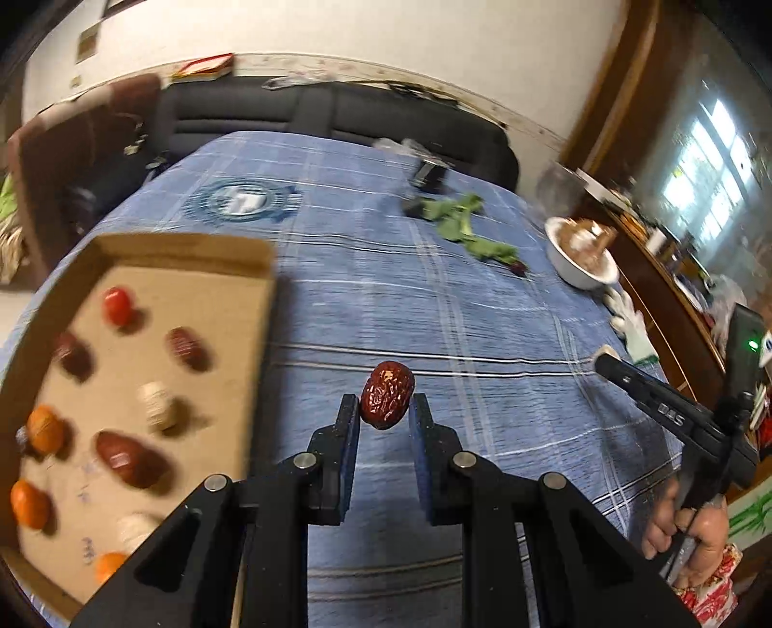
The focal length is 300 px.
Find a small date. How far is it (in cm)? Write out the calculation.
Pixel: (390, 387)
Edge pixels: (375, 427), (398, 362)
Apparent size = √((398 - 375)² + (427 - 362)²) = 69 px
Actual size ≈ 2.9 cm
Depth = focal length · actual size / apparent size = 300 · 2.9 / 69 = 12.6 cm
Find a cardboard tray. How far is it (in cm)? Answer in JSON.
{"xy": [207, 284], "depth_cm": 21.8}
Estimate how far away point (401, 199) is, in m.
0.413
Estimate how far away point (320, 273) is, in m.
0.267
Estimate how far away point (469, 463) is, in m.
0.075
